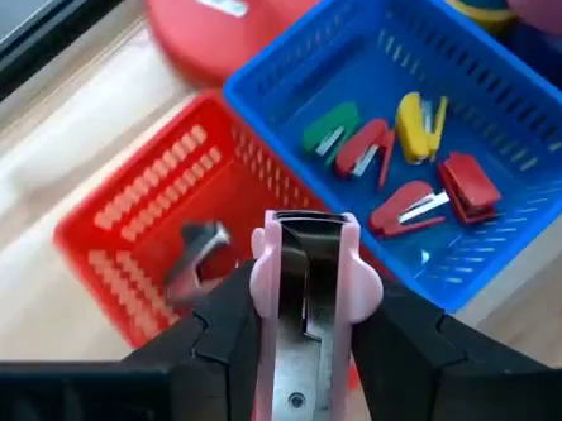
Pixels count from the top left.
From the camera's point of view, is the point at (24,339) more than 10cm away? yes
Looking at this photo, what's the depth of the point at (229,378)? 6.0cm
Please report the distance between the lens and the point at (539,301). 23.0cm
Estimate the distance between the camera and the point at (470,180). 22.4cm
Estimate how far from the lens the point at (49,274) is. 26.6cm
